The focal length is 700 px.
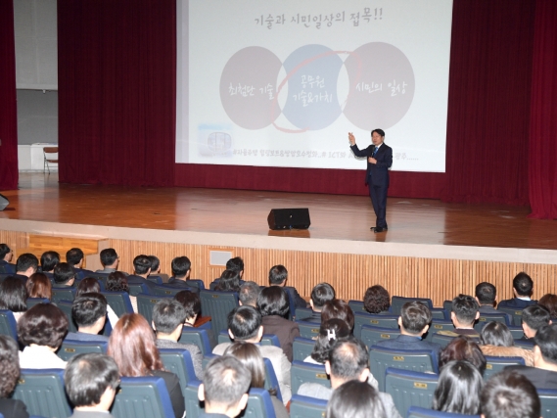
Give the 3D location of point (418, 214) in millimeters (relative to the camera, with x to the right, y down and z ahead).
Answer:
(1924, 81, 9594)

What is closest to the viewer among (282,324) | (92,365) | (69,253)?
(92,365)

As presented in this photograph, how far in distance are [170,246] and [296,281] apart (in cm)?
147

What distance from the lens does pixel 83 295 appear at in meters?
3.54

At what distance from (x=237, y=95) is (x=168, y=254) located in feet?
18.1

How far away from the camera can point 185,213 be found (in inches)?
368

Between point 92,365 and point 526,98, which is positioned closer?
point 92,365

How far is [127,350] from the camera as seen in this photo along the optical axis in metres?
2.76

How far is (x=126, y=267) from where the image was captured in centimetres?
798

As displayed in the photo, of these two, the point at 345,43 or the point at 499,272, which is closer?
the point at 499,272

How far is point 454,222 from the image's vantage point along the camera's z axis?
878 centimetres

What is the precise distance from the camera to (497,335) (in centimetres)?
339

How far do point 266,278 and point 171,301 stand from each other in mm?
4021

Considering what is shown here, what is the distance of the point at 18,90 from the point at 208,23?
699cm

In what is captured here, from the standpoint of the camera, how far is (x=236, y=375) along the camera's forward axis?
219 centimetres

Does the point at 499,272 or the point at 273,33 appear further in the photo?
the point at 273,33

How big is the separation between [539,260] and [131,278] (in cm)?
377

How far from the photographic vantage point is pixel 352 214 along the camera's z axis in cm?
952

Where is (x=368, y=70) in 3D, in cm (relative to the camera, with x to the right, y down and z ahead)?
(149, -229, 1157)

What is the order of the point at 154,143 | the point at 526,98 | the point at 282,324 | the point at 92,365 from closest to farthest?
the point at 92,365 < the point at 282,324 < the point at 526,98 < the point at 154,143

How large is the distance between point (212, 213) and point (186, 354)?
6.36 meters

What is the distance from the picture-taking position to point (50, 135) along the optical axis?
59.3 ft

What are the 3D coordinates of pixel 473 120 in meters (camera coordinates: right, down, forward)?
(3.19, -1.44, 11.45)
